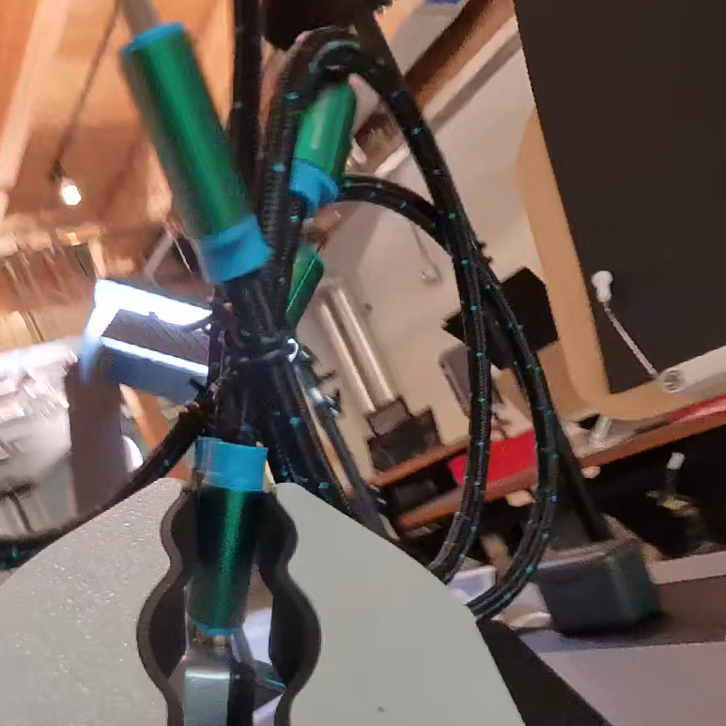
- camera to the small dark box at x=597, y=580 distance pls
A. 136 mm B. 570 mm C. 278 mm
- B
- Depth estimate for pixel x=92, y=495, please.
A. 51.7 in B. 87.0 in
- A
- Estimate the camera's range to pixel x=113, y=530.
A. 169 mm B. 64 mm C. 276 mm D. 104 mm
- D
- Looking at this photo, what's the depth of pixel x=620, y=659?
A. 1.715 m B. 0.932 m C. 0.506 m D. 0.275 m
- C
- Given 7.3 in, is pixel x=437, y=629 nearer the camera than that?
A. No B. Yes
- B
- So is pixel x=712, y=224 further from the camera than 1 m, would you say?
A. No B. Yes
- A
